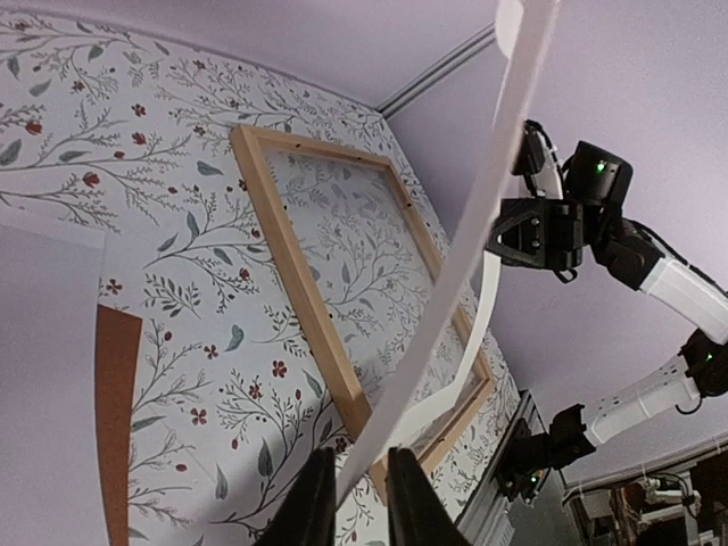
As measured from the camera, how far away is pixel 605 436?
47.8 centimetres

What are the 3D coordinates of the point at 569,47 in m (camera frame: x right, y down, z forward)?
(0.440, -0.464, 0.645)

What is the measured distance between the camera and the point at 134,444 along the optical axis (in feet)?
0.686

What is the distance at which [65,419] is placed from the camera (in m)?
0.180

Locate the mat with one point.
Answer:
(479, 193)

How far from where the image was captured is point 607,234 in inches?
14.47

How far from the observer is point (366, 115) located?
773mm

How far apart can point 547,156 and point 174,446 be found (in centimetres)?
40.5

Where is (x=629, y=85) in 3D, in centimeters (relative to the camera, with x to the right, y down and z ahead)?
(54.0, -36.5, 59.0)

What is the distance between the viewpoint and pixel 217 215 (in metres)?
0.356

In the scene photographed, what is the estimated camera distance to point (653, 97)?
0.567 meters

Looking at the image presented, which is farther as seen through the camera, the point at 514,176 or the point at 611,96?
the point at 611,96

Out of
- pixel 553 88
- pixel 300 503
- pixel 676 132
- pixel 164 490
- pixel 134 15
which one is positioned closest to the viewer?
pixel 300 503

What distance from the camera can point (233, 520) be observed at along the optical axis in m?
0.232

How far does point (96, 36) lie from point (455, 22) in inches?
25.47

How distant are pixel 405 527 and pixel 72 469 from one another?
0.730ft

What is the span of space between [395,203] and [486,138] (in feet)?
0.948

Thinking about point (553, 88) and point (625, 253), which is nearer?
point (625, 253)
